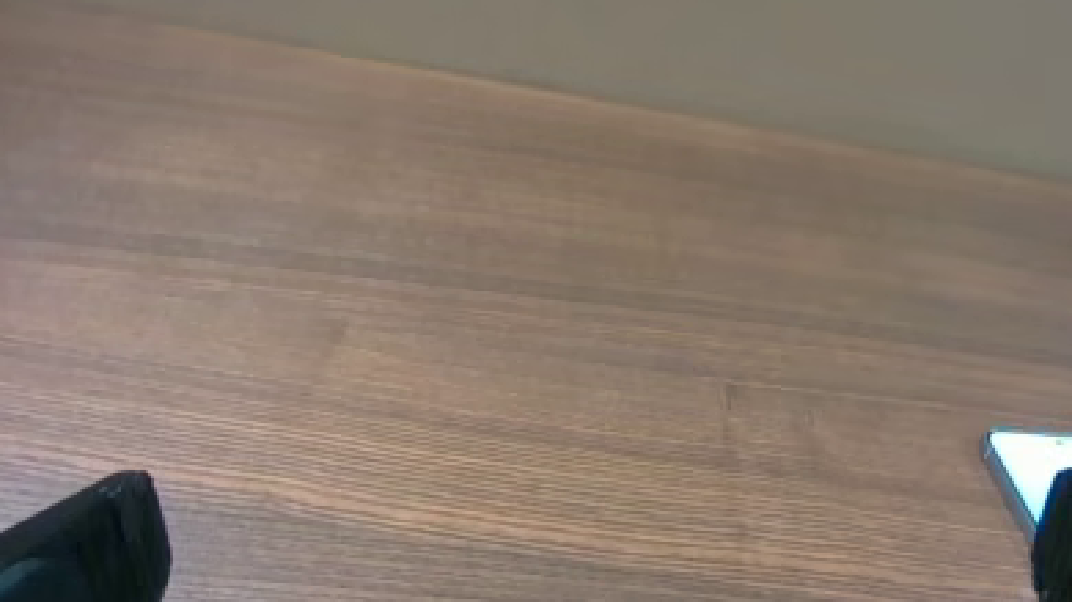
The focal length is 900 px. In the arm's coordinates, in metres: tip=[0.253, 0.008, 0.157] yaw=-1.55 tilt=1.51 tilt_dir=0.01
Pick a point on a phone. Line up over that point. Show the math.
Phone: pixel (1029, 457)
Spot straight below the gripper: below the image
Gap right in the image ≈ 0.214 m
Gap up in the image ≈ 0.206 m
Image right, in the arm's axes = (cos(yaw), sin(yaw)) = (cos(-1.55), sin(-1.55)) = (0.021, -1.000)
Image up, in the arm's axes = (-sin(yaw), cos(yaw)) = (1.000, 0.021)
Move = gap right * image right + gap up * image up = 0.214 * (0.021, -1.000) + 0.206 * (1.000, 0.021) = (0.210, -0.210) m
Target = tip + move = (0.253, 0.008) + (0.210, -0.210) = (0.463, -0.202) m
Distance to move = sqrt(0.210^2 + (-0.210)^2) = 0.297 m
Lined up before the move (within 0.02 m)? 0.297 >= 0.02, so no
